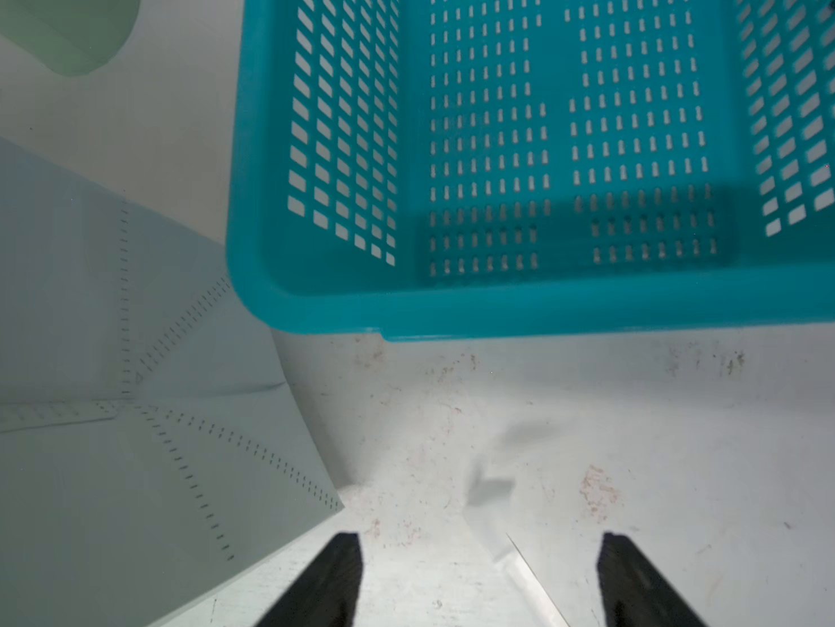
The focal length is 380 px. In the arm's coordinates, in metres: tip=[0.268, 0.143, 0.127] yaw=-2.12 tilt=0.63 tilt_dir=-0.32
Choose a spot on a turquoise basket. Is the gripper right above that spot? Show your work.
Turquoise basket: at (501, 166)
Going straight down, the gripper lands at: (511, 468)
Gap right in the image ≈ -0.005 m
Gap up in the image ≈ 0.175 m
Image right, in the arm's axes = (cos(yaw), sin(yaw)) = (cos(-2.12), sin(-2.12)) = (-0.522, -0.853)
Image up, in the arm's axes = (-sin(yaw), cos(yaw)) = (0.853, -0.522)
Move = gap right · image right + gap up · image up = -0.005 · (-0.522, -0.853) + 0.175 · (0.853, -0.522) = (0.152, -0.087) m
Target = tip + move = (0.268, 0.143) + (0.152, -0.087) = (0.420, 0.056) m
Distance to move = √(0.152² + (-0.087)²) = 0.175 m
Lined up (within 0.02 m)? 0.175 ≥ 0.02, so no
